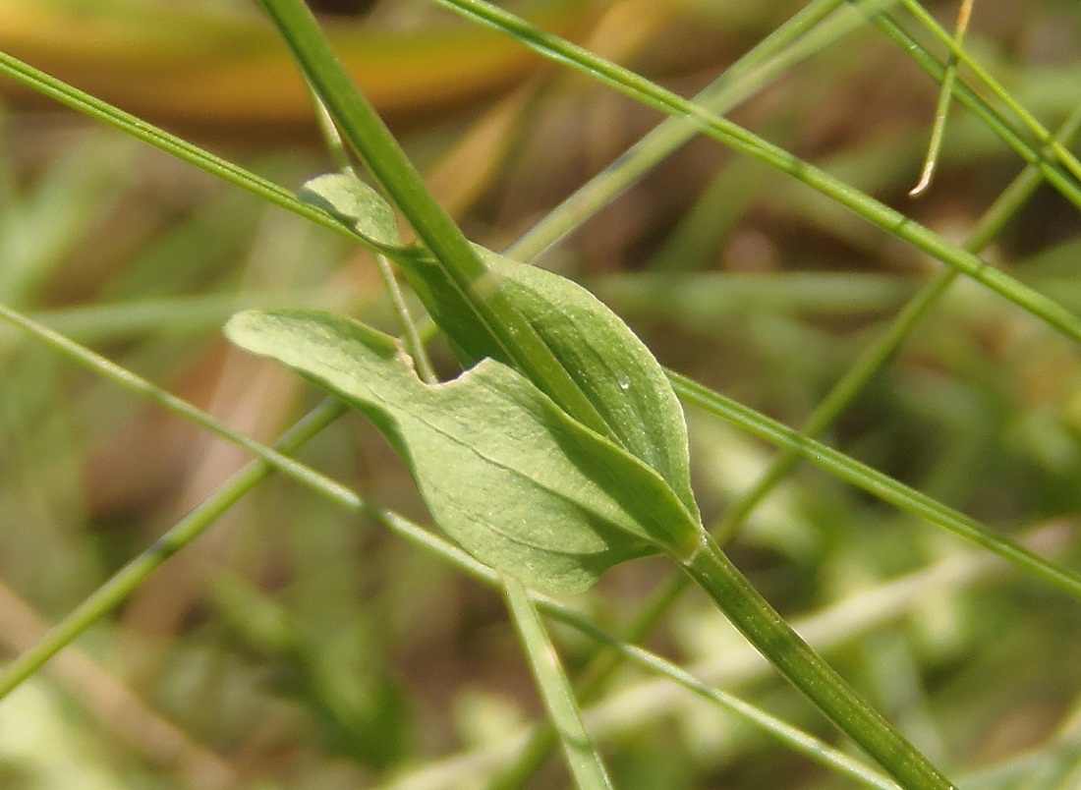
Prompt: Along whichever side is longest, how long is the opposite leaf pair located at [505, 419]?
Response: 2.7cm

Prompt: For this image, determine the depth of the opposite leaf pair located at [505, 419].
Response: 8.6cm

